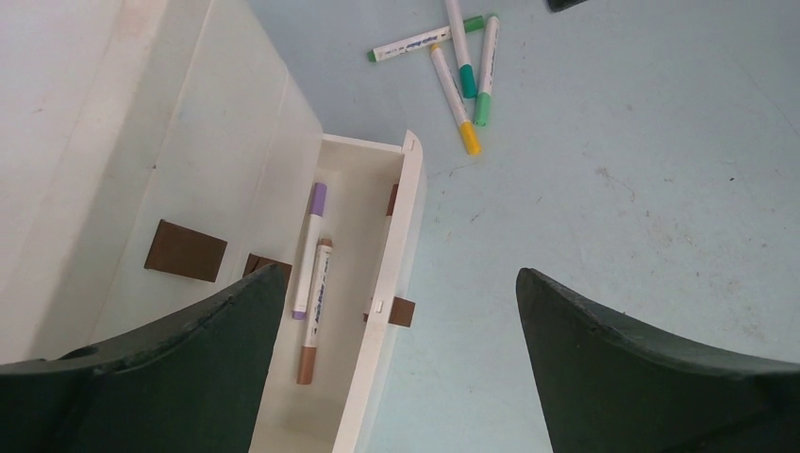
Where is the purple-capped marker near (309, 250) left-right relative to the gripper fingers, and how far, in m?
0.079 left
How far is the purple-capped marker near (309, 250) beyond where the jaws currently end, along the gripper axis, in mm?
131
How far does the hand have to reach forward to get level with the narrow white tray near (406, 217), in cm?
11.4
